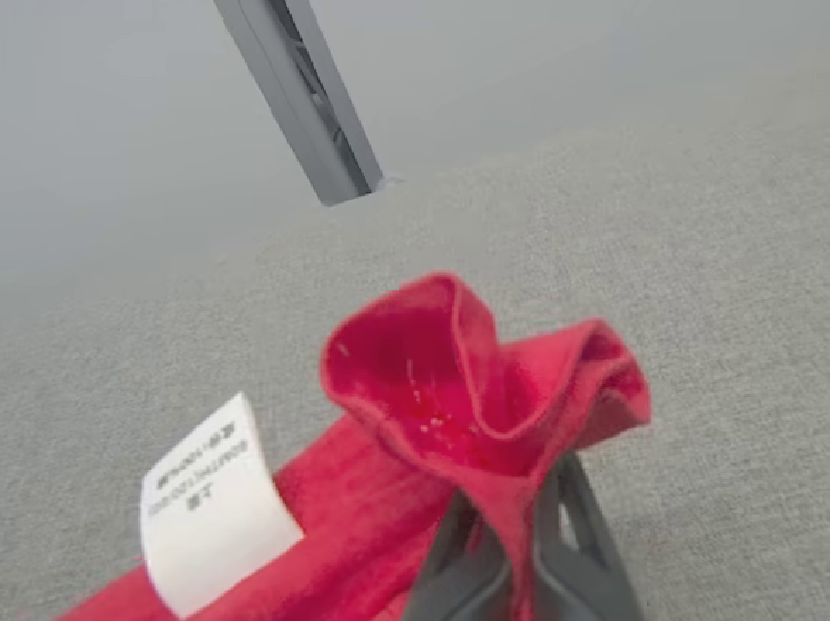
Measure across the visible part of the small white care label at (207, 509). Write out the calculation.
Actual size ≈ 2.4 cm
Opposite edges: (144, 553), (267, 469)
Apparent size = √((267 - 144)² + (553 - 469)²) = 149 px
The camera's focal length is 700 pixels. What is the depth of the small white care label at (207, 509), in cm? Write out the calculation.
Depth = focal length · actual size / apparent size = 700 · 2.4 / 149 = 11.3 cm
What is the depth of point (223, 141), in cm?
62.0
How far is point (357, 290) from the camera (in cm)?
28.8
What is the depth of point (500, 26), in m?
0.585
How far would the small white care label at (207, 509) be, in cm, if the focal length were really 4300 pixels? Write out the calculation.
Depth = focal length · actual size / apparent size = 4300 · 2.4 / 149 = 69.3 cm
